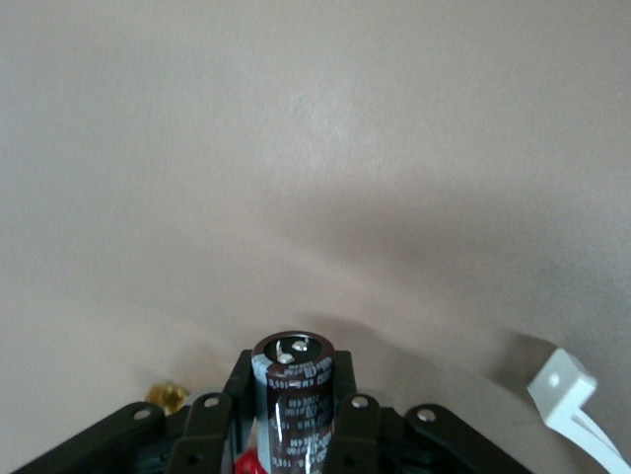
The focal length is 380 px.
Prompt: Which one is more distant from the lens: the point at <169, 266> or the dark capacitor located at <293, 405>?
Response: the point at <169, 266>

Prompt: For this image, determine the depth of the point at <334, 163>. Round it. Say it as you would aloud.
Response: eighteen centimetres

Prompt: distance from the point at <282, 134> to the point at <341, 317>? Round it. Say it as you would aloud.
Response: nine centimetres

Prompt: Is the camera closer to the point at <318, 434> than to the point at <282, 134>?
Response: yep

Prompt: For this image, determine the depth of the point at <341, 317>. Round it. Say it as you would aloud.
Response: nineteen centimetres

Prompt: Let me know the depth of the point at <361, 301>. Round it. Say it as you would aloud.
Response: eighteen centimetres

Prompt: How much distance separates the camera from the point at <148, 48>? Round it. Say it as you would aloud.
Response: nineteen centimetres

